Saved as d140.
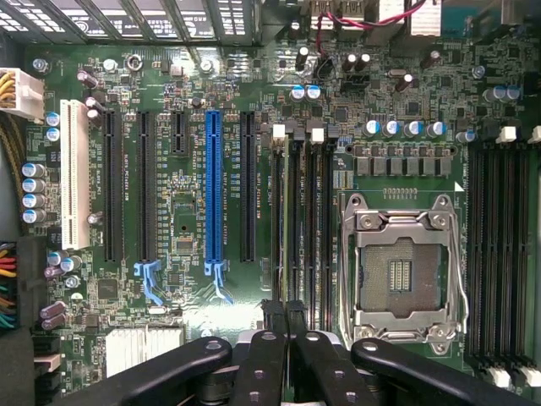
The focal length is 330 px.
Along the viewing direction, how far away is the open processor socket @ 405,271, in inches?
It's about 8.3 inches away.
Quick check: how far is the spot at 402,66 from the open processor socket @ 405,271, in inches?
Just about 5.1 inches.
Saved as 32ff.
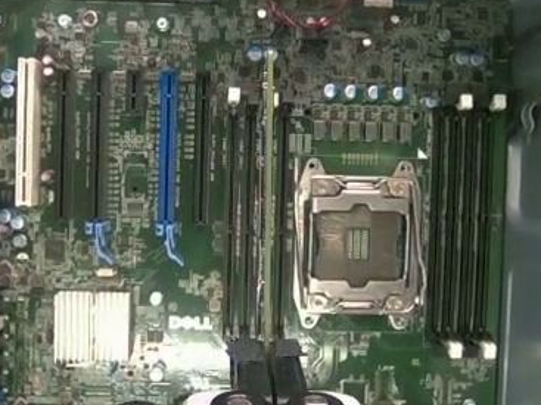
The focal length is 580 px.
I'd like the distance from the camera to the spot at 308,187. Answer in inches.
I'd estimate 14.0 inches.
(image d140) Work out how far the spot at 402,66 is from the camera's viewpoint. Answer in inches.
The camera is 8.2 inches from the spot at 402,66.
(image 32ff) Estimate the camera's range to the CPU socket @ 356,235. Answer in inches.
14.2 inches.
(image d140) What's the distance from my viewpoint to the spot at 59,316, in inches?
Close to 7.9 inches.
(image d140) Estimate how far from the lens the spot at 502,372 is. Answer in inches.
Close to 7.9 inches.
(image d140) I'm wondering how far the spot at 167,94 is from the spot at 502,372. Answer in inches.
Around 10.5 inches.
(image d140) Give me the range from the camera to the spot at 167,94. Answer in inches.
It's roughly 8.1 inches from the lens.
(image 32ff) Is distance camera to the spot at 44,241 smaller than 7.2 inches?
No.
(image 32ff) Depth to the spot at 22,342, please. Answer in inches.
13.7 inches from the camera.
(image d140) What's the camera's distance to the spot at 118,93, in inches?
8.0 inches.
